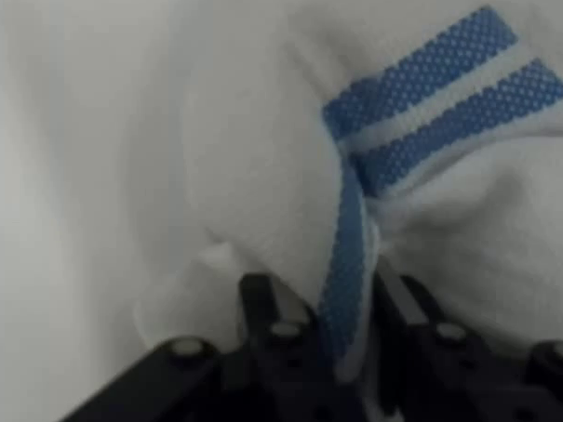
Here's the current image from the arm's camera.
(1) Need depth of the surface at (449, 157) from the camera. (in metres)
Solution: Close to 0.163 metres.
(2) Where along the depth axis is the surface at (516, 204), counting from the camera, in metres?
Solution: Close to 0.168 metres.
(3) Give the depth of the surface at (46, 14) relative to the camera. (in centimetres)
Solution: That's 18.2 centimetres.
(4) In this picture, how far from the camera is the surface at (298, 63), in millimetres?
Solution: I'd say 164 millimetres.
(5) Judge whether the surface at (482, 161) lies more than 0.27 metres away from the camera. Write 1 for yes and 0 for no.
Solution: 0
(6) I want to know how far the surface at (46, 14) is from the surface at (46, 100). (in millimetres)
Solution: Roughly 23 millimetres in a straight line.
